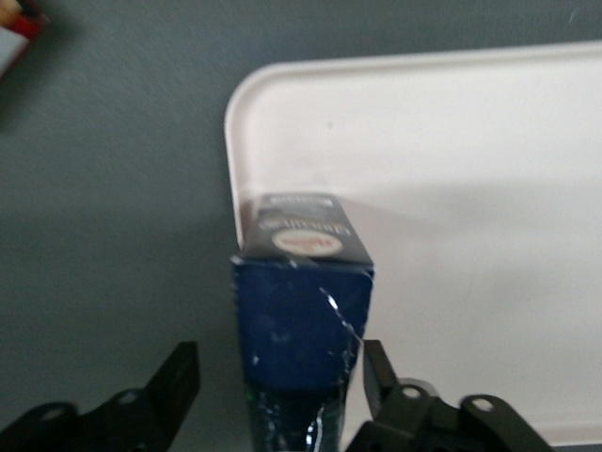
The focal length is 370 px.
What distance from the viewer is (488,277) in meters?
0.219

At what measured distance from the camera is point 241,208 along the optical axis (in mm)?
206

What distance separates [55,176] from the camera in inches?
7.93

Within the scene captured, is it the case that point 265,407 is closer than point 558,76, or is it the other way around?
point 265,407

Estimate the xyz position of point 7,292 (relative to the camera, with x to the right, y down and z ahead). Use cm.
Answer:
(-18.1, 3.8, 22.2)

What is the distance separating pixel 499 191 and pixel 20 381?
0.320m

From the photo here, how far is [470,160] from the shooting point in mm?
200

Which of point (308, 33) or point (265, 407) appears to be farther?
point (308, 33)

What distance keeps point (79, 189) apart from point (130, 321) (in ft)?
0.276

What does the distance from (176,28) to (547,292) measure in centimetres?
25.7

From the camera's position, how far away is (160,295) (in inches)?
8.67

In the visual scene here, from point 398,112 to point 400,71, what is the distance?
2.0 centimetres

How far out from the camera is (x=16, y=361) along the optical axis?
0.766ft

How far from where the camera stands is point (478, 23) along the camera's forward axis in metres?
0.181

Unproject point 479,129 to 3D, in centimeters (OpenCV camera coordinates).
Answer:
(9.5, -5.5, 19.6)

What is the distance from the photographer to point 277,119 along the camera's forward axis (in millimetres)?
194

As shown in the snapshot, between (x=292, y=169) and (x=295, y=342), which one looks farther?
(x=292, y=169)
